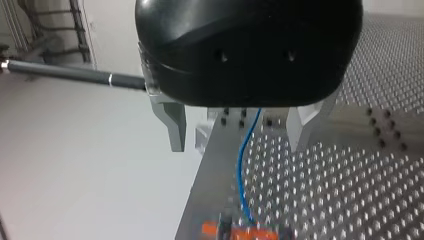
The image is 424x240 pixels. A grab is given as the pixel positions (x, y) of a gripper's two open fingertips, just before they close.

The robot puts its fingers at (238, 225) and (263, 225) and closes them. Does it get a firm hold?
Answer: No

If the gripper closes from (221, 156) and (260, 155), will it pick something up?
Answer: Yes

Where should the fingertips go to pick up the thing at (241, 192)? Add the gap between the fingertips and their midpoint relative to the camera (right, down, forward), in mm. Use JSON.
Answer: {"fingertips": [[228, 170], [249, 171]], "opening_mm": 27, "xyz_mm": [31, 54, 396]}

